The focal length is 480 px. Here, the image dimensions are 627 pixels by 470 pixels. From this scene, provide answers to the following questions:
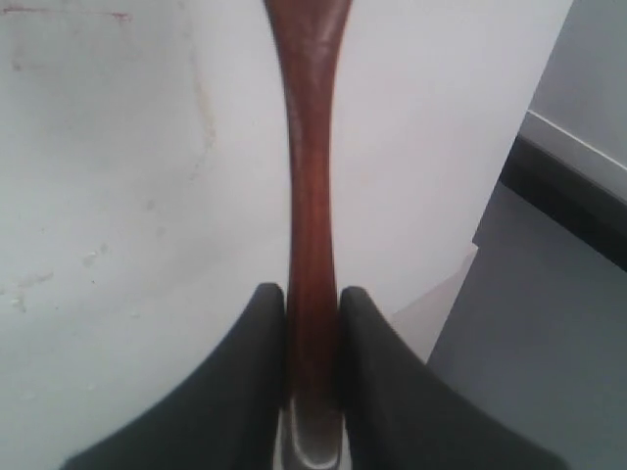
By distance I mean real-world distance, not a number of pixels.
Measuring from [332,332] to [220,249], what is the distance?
0.196 meters

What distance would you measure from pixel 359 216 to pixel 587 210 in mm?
735

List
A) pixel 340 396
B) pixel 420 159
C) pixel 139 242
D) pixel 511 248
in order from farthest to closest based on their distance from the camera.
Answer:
pixel 511 248, pixel 420 159, pixel 139 242, pixel 340 396

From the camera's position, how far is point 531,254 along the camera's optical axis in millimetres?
981

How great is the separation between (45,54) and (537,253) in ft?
3.210

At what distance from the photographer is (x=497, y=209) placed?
3.368 ft

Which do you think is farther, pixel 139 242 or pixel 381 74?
pixel 381 74

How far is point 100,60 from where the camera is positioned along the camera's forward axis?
0.603 ft

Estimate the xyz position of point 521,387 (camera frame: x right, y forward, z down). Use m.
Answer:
(0.434, 1.011, 0.359)

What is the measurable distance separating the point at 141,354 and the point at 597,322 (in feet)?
2.868

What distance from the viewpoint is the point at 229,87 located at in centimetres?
22.7

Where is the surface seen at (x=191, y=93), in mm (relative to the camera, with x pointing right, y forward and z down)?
(-54, 216, -54)

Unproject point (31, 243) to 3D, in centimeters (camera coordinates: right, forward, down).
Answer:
(-12.2, 21.2, 1.3)

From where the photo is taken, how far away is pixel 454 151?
1.329 ft

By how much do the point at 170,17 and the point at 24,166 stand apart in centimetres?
8.2

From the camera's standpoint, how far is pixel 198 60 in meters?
0.209

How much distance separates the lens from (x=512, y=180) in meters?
1.017

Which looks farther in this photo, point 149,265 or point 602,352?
point 602,352

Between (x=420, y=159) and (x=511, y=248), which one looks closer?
(x=420, y=159)

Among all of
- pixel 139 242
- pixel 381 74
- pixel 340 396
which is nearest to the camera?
pixel 340 396

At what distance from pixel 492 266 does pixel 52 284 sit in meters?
0.955

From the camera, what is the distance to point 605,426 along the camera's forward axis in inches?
35.55

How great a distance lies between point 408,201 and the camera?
0.407 meters
